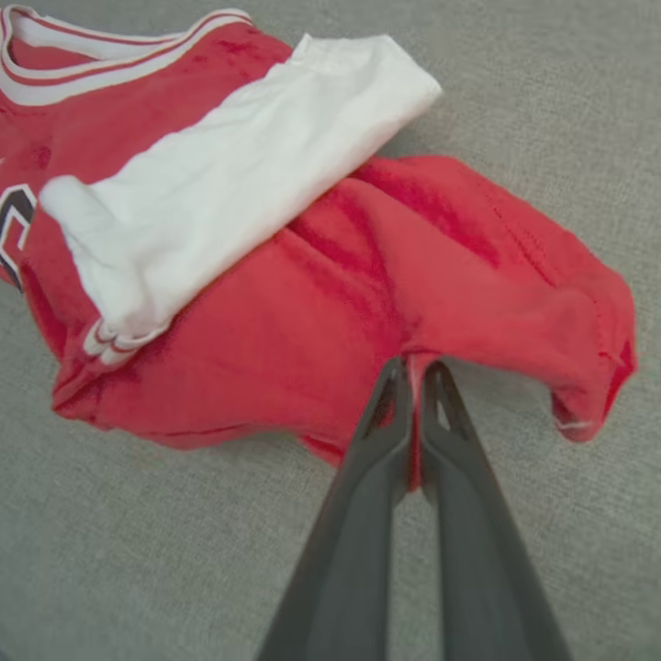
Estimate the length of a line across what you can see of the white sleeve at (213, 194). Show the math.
True size ≈ 13.3 cm
Opposite edges: (78, 272), (427, 73)
Size in pixels = √((427 - 78)² + (272 - 73)²) = 402 px
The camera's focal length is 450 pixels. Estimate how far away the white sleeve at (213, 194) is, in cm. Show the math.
Depth = focal length × true size / size in pixels = 450 × 13.3 / 402 = 14.9 cm
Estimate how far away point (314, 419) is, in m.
0.134
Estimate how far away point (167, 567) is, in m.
0.167
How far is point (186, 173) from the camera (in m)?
0.148
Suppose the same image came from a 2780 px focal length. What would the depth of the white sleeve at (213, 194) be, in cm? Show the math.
Depth = focal length × true size / size in pixels = 2780 × 13.3 / 402 = 92.0 cm
